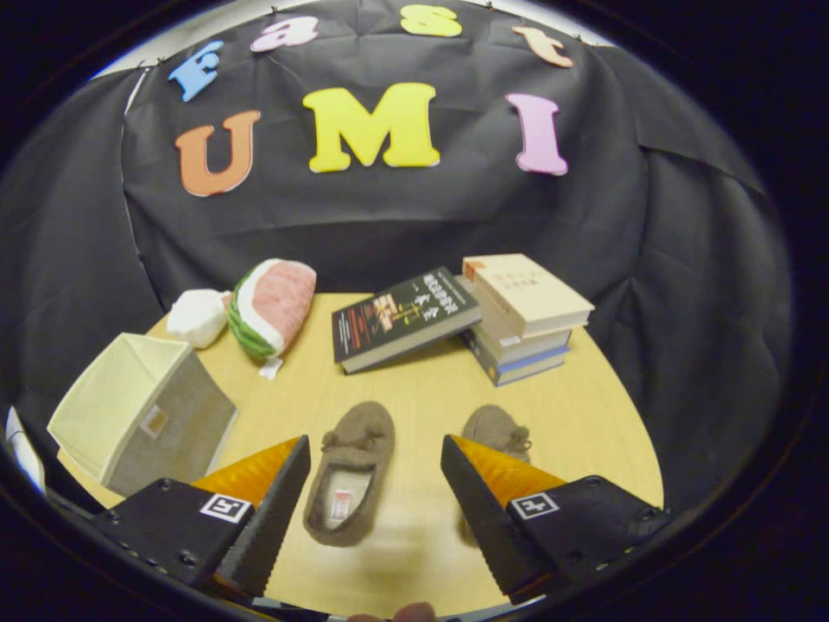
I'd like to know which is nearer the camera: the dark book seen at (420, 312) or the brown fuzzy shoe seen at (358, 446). brown fuzzy shoe
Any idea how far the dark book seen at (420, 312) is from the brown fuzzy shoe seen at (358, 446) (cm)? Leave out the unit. 29.0
